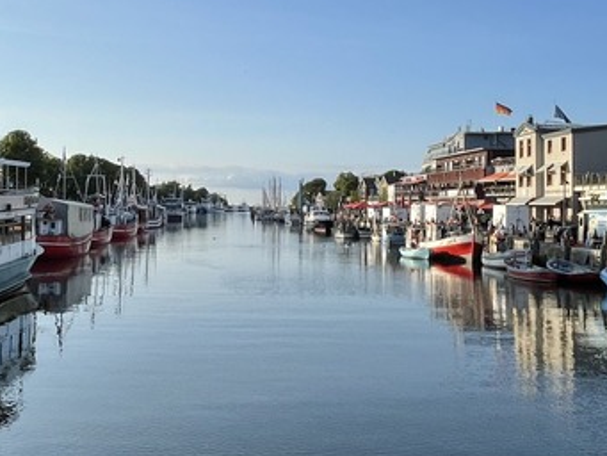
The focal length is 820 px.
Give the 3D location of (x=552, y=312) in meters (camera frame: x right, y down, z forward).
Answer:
(13.13, 4.43, 45.63)

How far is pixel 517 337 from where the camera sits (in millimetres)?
36897

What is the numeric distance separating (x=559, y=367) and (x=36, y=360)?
18437 millimetres

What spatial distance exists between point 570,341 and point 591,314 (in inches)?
389

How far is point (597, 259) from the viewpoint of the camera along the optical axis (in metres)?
62.1

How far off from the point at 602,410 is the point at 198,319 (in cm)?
2139

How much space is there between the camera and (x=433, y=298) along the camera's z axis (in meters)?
52.6

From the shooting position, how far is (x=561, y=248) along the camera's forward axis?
2653 inches

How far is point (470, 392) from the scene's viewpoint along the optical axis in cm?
2558

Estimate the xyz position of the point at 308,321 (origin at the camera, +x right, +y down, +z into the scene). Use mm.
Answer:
(195, 4528, 40636)

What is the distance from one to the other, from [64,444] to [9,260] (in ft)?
87.4

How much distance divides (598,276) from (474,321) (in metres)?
19.9

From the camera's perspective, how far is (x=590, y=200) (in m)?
80.1

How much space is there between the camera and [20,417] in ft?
69.4

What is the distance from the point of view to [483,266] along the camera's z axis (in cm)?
7335

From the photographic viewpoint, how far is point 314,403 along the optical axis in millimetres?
23390

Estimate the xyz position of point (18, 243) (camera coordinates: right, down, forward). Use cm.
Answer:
(-1634, 89, 4592)
